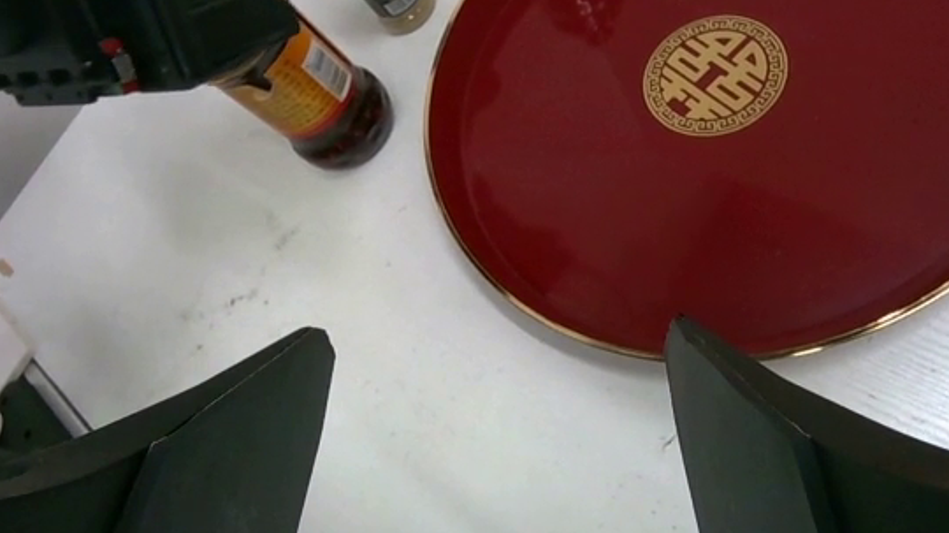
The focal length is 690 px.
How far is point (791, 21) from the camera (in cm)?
33.8
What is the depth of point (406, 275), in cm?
37.7
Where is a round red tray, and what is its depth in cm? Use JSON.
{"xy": [756, 90], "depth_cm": 33.1}
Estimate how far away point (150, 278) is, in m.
0.46
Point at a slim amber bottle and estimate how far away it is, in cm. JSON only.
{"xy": [303, 87], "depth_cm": 35.5}
